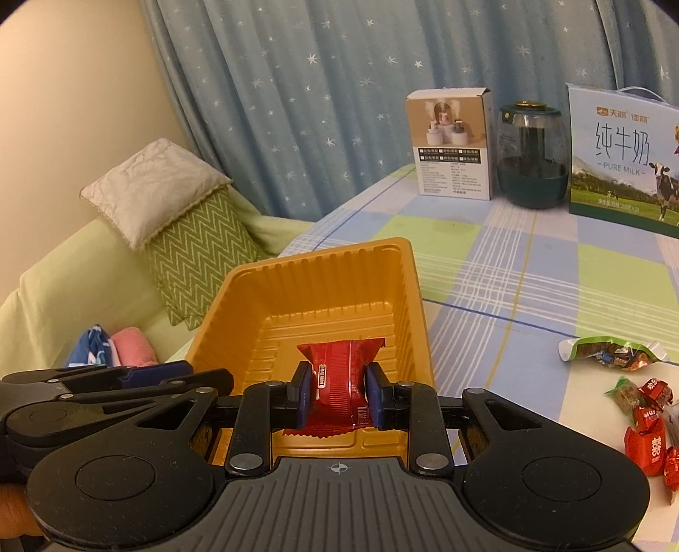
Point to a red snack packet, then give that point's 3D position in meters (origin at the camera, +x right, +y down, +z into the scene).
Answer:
(340,373), at (0.001, 0.034, 0.137)

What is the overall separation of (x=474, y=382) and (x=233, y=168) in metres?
1.272

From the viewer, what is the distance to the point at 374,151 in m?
0.829

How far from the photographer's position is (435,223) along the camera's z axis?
46.3cm

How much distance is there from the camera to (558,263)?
1.061ft

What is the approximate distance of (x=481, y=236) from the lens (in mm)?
407

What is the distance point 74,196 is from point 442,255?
4.328 feet

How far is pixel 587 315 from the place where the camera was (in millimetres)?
254

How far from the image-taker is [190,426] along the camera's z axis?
0.225 feet

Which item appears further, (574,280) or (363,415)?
(574,280)

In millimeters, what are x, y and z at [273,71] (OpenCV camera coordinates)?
(-216, -737, 844)

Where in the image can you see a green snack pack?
[611,353]

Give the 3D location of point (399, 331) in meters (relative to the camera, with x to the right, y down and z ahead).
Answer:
(0.056, 0.034, 0.288)

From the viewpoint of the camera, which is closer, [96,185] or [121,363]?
[121,363]

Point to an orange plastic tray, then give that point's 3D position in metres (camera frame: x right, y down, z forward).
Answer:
[340, 272], at (0.002, -0.025, 0.352)

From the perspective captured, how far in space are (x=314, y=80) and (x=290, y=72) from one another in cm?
13.7

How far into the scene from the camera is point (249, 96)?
0.923 meters

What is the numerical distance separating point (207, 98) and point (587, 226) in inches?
51.02

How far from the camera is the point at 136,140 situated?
3.470 feet

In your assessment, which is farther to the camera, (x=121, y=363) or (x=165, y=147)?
(x=165, y=147)
